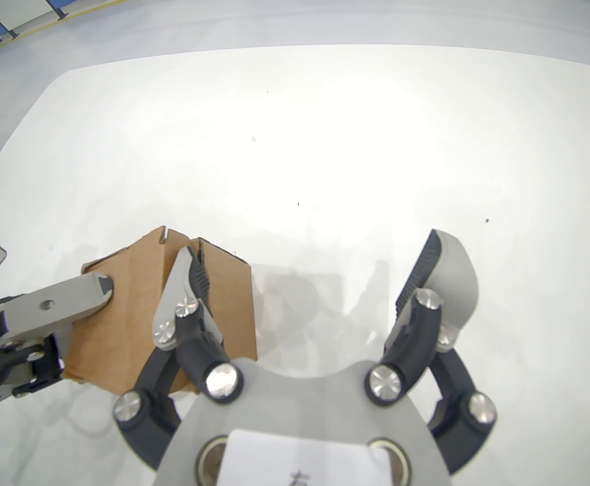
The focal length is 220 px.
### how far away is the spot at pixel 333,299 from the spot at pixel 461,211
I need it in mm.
Approximately 142 millimetres

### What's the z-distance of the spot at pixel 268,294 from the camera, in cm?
Approximately 20 centimetres

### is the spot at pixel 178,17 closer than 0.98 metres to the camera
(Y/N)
N

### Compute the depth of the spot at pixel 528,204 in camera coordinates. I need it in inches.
Approximately 8 inches

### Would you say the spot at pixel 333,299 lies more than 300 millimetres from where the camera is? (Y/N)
N

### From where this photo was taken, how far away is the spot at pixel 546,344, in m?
Approximately 0.16 metres

